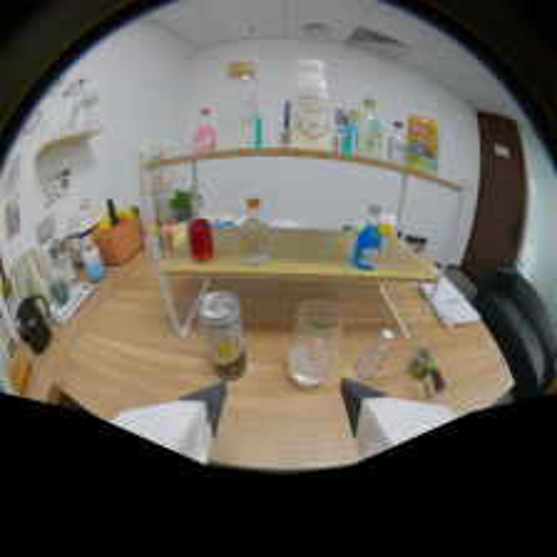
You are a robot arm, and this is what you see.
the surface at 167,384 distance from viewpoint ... 30.2 centimetres
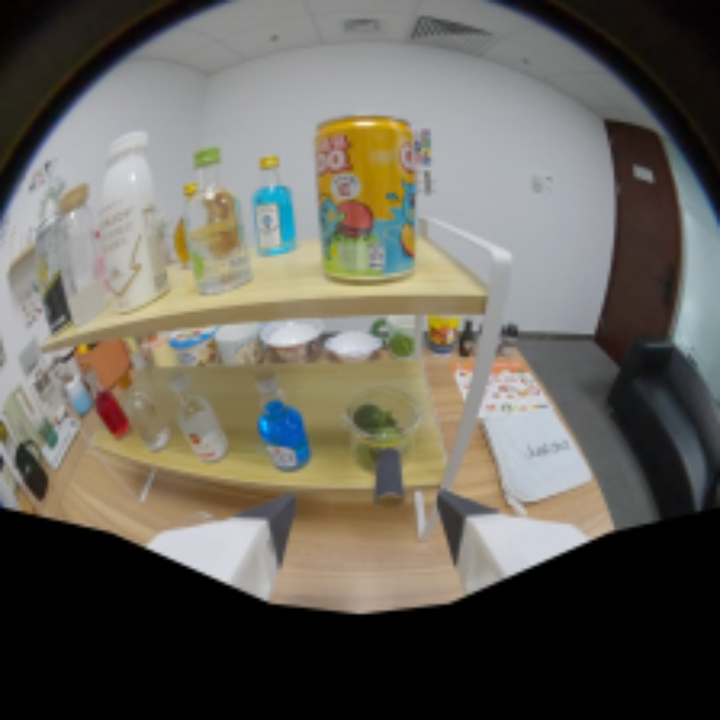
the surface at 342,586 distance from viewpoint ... 26.3 centimetres
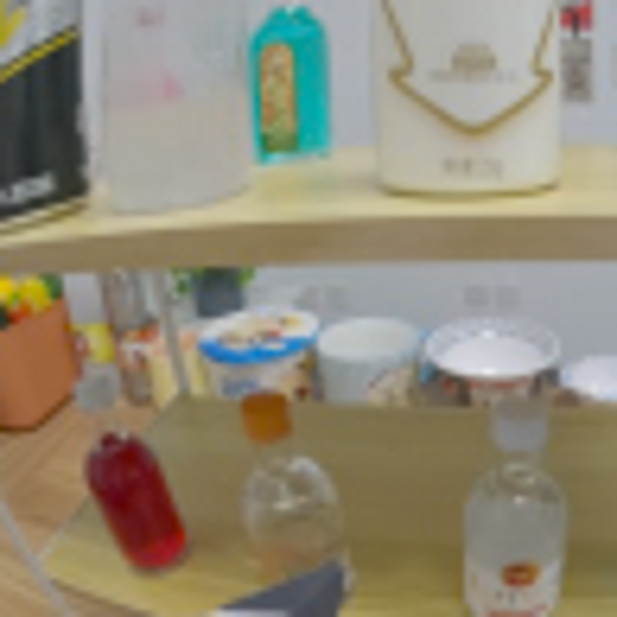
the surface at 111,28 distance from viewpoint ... 15.0 centimetres
